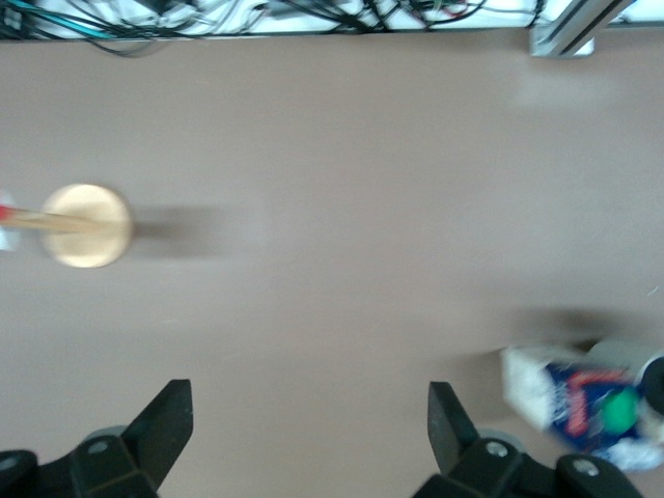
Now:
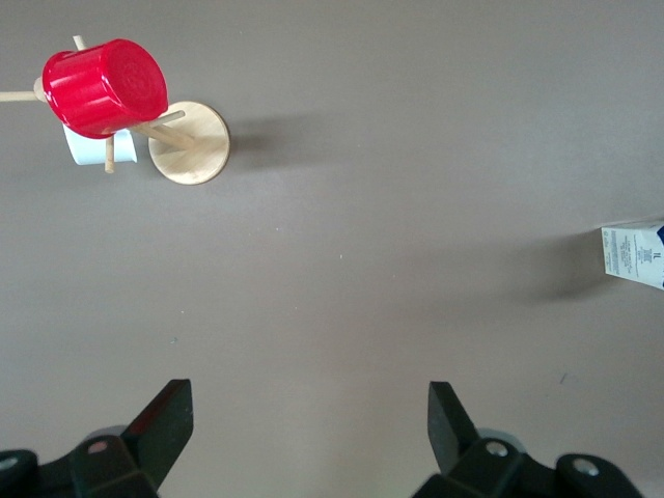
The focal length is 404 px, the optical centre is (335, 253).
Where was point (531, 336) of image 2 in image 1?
[430, 456]
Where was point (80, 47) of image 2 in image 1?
out of view
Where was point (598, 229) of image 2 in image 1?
[501, 350]
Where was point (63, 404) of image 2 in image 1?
out of view
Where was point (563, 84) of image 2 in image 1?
[469, 198]
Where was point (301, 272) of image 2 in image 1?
[193, 367]
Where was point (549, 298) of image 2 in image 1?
hidden
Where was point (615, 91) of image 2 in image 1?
[520, 210]
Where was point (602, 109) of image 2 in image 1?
[507, 226]
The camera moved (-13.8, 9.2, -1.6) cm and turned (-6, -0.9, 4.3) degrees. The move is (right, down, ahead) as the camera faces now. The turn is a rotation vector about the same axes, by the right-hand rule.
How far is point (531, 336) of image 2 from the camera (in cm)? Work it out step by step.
Match in image 1: (430, 456)
Lens distortion: small
Corrected for the turn = (430, 456) rotated by (6, 0.9, -4.3) degrees = (445, 399)
Shift in x = 445 - 531 = -86 px
Pixels from centre = 445 - 335 = 110 px
Depth = (focal length * move right - pixels from centre * move ahead) / shift = (404 * (-13.8) - 110 * (-1.6)) / (-86) = (-5575.2 - (-176)) / (-86) = -5399.2 / (-86) = 62.8 cm
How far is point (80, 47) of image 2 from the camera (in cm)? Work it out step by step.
Match in image 1: out of view, so can't triangulate
Depth: about 37.4 cm
